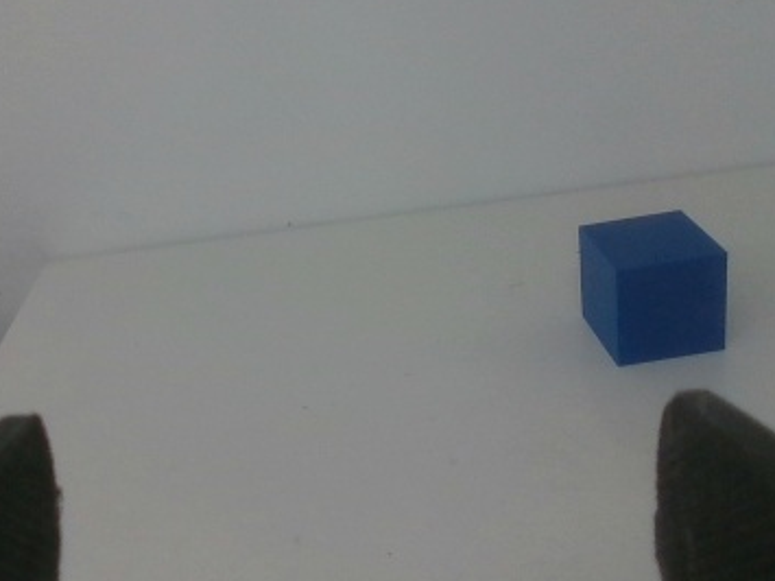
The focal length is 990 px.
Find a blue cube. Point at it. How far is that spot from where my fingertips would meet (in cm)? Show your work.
Where the fingertips would meet: pixel (365, 480), depth ≈ 11.9 cm
Blue cube: pixel (656, 287), depth ≈ 42.4 cm
Forward = object depth - fingertip depth = 42.4 - 11.9 = 30.5 cm
Right of the fingertips ≈ 13.4 cm
Down from the fingertips ≈ -0.3 cm
Straight-line distance = sqrt(forward^2 + right^2 + down^2) = sqrt(30.5^2 + 13.4^2 + (-0.3)^2) = 33.3 cm
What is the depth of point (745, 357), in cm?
43.8
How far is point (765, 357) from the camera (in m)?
0.436
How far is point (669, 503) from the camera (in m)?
0.115
